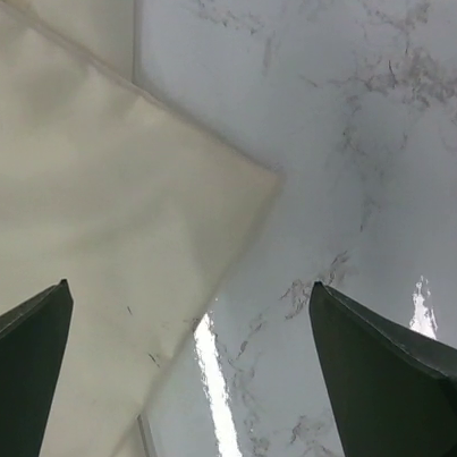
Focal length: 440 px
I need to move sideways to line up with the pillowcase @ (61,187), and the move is 2.4 inches to the left.
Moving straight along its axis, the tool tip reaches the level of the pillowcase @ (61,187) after 3.0 inches.
